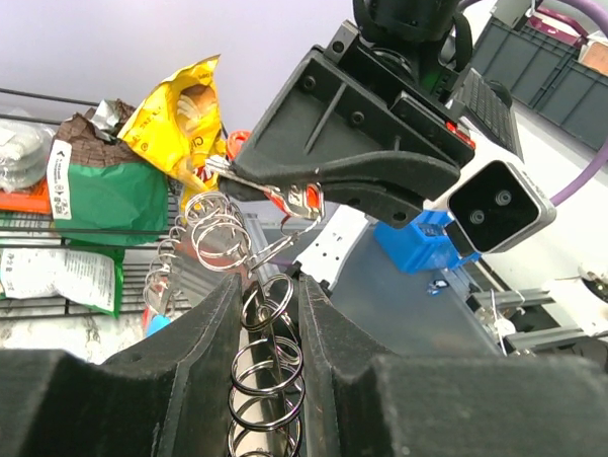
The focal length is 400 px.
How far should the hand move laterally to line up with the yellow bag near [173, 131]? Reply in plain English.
Seen from the wrist camera, the yellow bag near [173, 131] is offset from the fingertips by 0.126 metres to the left.
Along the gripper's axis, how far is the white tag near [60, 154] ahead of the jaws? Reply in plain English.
The forward distance from the fingertips along the gripper's axis to the white tag near [60, 154] is 0.245 metres.
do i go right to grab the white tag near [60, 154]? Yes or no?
No
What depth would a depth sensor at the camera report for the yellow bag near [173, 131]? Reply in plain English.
From where the picture was taken, the yellow bag near [173, 131] is about 0.463 metres away.
